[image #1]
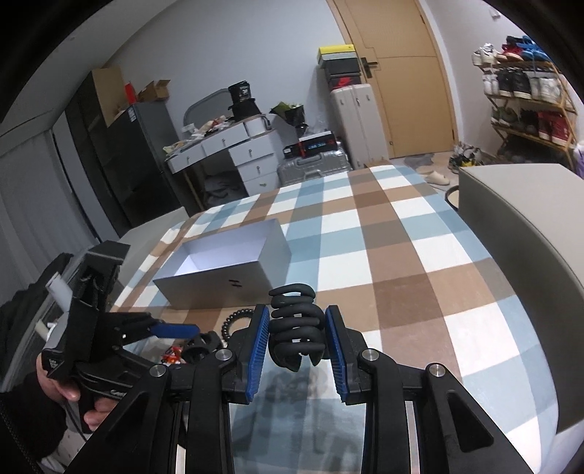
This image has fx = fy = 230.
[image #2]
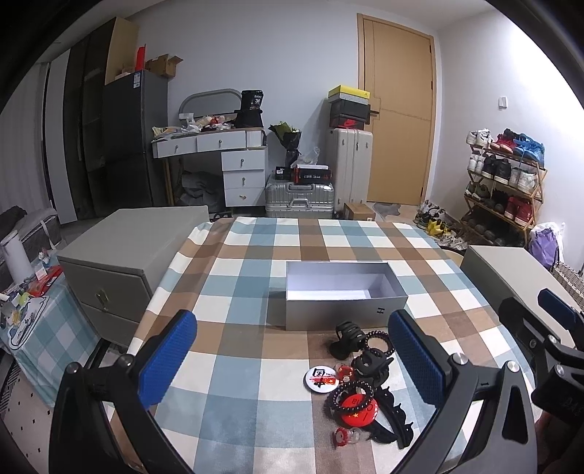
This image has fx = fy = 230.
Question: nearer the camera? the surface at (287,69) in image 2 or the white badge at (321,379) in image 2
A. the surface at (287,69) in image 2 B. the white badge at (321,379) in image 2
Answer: B. the white badge at (321,379) in image 2

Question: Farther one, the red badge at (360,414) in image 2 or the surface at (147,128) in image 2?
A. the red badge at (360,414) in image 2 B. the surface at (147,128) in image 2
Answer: B. the surface at (147,128) in image 2

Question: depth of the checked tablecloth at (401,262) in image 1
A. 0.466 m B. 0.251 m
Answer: B. 0.251 m

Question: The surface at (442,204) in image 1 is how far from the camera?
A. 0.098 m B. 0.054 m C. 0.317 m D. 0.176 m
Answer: C. 0.317 m

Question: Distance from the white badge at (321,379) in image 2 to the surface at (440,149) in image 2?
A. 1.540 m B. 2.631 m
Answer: B. 2.631 m

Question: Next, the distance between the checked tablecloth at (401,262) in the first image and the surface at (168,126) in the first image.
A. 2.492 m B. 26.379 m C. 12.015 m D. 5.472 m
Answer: A. 2.492 m

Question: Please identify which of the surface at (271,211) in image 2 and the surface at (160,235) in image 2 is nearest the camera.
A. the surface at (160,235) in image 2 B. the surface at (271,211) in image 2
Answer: A. the surface at (160,235) in image 2

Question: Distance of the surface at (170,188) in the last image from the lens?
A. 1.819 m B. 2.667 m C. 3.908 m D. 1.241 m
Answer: A. 1.819 m

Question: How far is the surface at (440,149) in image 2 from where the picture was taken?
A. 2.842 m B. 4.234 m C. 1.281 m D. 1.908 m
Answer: D. 1.908 m

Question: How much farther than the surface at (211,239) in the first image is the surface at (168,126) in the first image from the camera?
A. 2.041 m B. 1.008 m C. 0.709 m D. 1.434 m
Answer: D. 1.434 m

